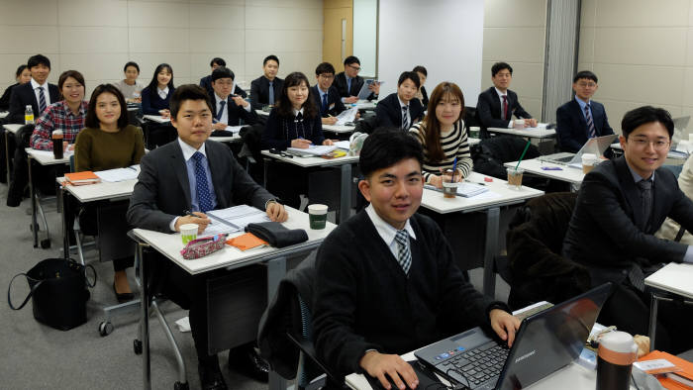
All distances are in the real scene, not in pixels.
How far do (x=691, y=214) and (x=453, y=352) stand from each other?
187 centimetres

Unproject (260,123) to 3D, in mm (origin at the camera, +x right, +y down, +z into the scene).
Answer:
(-896, -751, 6363)

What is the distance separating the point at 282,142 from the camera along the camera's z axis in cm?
506

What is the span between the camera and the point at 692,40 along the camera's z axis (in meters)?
6.50

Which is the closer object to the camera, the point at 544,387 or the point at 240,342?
the point at 544,387

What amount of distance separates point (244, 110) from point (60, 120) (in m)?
2.15

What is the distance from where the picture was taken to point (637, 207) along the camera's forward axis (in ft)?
9.16

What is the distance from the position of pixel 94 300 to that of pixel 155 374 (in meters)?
1.13

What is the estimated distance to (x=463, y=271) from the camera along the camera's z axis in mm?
3832

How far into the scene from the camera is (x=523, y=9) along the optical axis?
26.0 feet

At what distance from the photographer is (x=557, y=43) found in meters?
7.64

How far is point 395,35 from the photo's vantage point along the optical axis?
1034 centimetres

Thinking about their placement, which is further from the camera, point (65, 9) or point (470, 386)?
point (65, 9)

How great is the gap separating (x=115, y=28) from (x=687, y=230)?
8.98m

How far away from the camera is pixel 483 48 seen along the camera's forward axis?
855 cm

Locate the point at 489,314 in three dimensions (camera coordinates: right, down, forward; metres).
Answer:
(0.42, 0.35, 1.77)

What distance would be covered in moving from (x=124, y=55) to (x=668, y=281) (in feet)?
30.1

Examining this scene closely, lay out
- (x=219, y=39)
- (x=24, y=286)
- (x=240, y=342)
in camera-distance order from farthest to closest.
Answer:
(x=219, y=39) > (x=24, y=286) > (x=240, y=342)

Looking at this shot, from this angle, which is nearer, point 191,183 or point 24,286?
point 191,183

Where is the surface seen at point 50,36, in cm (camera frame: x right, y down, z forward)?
(-444, -239, 914)

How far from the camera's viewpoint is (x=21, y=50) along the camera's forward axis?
894 cm

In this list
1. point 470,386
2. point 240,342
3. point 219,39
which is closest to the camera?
point 470,386

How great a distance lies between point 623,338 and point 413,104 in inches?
193
